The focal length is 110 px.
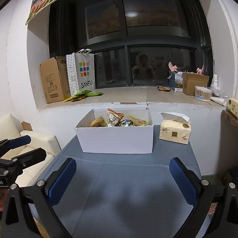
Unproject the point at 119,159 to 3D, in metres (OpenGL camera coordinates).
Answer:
(0.003, -0.147, -0.397)

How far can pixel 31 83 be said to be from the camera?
729 millimetres

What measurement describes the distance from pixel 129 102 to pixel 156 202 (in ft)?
1.607

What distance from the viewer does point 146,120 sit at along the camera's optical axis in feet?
1.842

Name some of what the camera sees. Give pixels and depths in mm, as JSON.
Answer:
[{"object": "tissue pack", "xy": [175, 131], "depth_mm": 417}, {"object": "cardboard carton", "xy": [54, 80], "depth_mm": 810}, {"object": "SANFU bag", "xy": [81, 73], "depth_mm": 938}, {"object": "small box", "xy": [193, 82], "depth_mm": 613}]

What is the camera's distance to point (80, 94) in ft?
2.550

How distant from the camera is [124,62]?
3.354 ft

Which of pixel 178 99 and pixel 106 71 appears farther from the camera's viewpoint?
pixel 106 71

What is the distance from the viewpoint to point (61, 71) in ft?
2.618

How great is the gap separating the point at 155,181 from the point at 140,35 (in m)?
1.124

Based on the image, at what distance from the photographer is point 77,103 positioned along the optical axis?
0.706 m

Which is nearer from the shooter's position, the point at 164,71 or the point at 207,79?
the point at 207,79

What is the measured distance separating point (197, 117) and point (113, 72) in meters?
0.898

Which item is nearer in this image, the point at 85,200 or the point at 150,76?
the point at 85,200

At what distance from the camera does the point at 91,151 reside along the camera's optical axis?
0.439 metres

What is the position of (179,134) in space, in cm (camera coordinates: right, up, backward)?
(24.9, -6.1, -41.1)

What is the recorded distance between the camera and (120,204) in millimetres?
234

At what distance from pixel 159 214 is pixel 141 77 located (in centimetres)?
108.7
